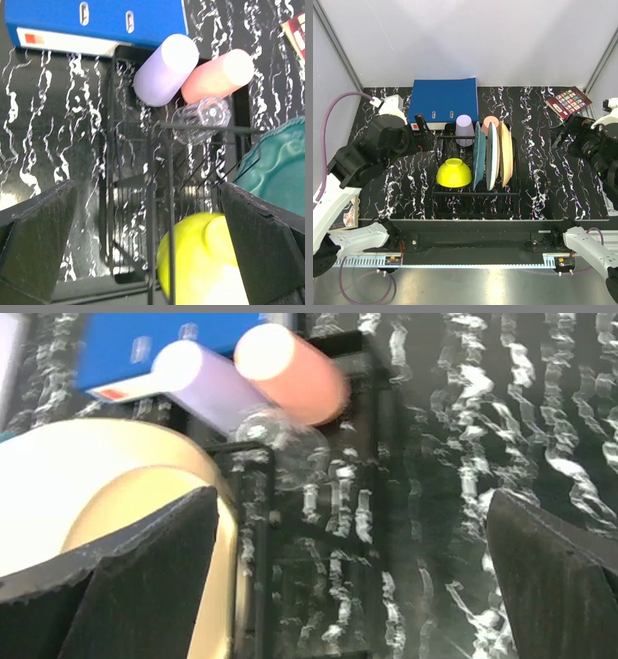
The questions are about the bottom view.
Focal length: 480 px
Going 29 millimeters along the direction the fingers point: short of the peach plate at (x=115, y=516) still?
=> yes
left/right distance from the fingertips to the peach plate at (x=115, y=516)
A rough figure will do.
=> 0.12 meters to the left
